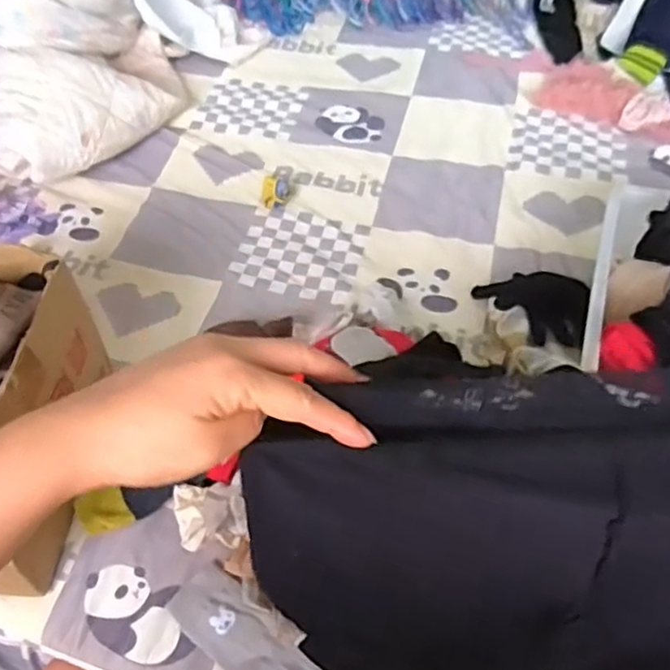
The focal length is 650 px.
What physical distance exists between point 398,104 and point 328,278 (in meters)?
0.437

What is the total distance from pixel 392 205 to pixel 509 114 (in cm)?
31.6

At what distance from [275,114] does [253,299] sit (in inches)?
17.07

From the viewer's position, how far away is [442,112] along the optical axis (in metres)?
1.186

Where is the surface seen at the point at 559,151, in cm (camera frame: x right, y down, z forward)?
(36.7, -30.4, 111.6)

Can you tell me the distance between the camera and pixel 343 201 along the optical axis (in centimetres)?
105.2

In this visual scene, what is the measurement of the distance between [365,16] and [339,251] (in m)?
0.658

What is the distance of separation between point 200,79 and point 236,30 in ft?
0.440

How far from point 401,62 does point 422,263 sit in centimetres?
53.9

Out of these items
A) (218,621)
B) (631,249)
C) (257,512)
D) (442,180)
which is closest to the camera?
(257,512)

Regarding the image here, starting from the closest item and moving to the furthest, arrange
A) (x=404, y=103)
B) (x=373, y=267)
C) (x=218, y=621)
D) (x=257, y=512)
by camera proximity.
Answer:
(x=257, y=512)
(x=218, y=621)
(x=373, y=267)
(x=404, y=103)

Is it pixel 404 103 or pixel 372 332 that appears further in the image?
pixel 404 103

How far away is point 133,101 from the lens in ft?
3.582

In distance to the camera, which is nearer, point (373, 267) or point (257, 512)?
point (257, 512)

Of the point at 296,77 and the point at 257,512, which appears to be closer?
the point at 257,512

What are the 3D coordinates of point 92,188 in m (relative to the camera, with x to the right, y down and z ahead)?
(-0.406, -0.244, 1.059)

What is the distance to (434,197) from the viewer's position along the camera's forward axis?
3.435 feet

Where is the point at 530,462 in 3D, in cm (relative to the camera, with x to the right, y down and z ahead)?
(9.4, 6.2, 32.5)

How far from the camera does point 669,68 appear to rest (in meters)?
1.145

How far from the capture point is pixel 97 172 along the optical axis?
3.607 ft

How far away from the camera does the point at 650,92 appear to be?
3.730 ft

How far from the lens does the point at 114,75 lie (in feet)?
3.465

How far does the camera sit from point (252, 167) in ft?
3.605
